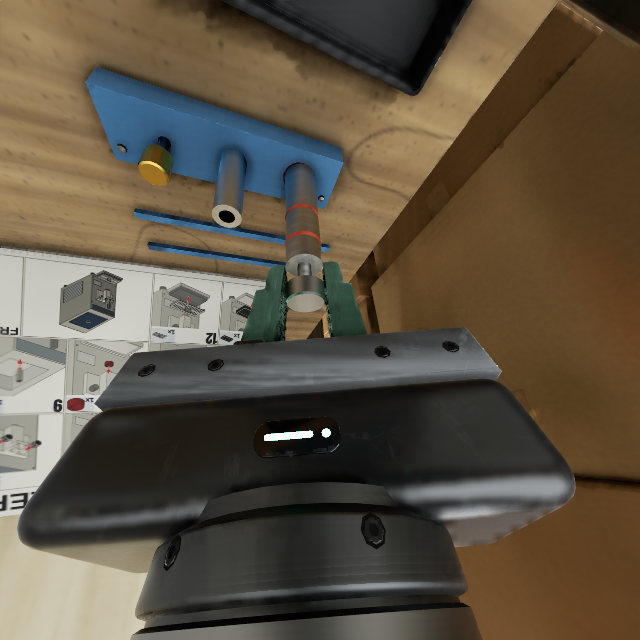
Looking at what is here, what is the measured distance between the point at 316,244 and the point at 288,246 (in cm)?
1.8

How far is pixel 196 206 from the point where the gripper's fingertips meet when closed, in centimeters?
15.5

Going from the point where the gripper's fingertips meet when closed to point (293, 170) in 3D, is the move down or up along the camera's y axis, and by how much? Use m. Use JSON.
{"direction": "up", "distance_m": 0.085}

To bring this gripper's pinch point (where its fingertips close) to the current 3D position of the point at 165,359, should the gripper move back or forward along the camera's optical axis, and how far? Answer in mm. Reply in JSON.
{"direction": "back", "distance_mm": 86}

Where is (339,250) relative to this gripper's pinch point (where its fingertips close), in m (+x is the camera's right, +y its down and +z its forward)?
(0.035, -0.059, 0.144)

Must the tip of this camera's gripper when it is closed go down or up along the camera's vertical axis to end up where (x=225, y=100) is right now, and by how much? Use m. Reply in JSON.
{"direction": "up", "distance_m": 0.120}

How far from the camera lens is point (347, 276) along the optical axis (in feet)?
1.170

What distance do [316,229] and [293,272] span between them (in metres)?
0.033

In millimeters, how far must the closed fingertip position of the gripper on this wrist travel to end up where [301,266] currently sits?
11

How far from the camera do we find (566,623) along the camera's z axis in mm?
247

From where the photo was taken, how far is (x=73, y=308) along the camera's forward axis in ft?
0.912

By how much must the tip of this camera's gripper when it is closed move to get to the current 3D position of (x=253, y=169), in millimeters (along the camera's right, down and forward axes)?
(-42, -88, 25)

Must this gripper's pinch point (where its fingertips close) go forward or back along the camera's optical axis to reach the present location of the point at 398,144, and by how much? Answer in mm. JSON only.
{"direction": "forward", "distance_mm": 35}

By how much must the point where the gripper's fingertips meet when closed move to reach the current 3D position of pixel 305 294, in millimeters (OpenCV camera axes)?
(2, 14, -26)

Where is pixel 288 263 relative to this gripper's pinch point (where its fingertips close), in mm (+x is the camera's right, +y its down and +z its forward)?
(-10, -7, -8)

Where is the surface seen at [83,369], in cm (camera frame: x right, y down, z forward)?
(-28.1, 5.9, 28.5)

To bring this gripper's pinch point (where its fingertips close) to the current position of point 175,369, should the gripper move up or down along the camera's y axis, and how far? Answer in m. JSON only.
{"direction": "down", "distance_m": 0.044}

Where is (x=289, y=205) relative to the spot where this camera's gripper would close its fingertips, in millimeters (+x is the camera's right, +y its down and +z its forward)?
(-12, -52, 8)

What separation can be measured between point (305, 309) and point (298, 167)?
11.4 cm

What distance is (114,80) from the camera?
0.144 metres
